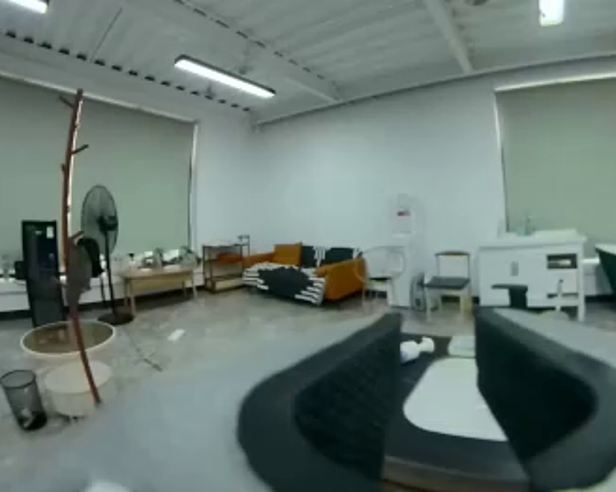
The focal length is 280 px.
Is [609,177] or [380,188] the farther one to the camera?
[380,188]

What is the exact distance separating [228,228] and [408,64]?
11.696 ft

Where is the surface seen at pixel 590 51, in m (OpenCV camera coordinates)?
(2.596, -1.825, 1.354)

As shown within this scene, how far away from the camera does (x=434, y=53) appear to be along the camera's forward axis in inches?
91.80

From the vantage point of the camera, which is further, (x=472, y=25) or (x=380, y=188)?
(x=380, y=188)

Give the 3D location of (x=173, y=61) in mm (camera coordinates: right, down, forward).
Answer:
(-1705, -1943, 2966)

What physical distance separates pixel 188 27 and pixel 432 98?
8.726 ft

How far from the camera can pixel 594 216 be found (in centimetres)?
188.7

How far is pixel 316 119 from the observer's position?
13.146ft

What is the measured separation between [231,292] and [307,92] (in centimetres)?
299.6

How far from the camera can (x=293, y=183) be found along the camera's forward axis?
4.36 meters

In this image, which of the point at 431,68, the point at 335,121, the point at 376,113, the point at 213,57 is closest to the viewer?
the point at 431,68

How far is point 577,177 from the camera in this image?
193.4 cm

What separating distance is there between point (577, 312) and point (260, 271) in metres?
3.68

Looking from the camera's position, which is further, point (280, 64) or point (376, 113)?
point (376, 113)

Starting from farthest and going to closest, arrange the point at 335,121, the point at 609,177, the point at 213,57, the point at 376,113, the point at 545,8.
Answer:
the point at 335,121 > the point at 376,113 > the point at 213,57 > the point at 609,177 > the point at 545,8

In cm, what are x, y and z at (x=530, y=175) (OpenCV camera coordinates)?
(227.0, -65.6, 226.7)

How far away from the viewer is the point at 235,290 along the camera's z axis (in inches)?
175.63

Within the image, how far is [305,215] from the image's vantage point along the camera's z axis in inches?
168.03

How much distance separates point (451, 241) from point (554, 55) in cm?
237.5

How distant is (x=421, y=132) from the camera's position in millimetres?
2977

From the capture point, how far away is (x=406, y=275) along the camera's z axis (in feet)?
9.89

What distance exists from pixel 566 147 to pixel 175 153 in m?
5.06
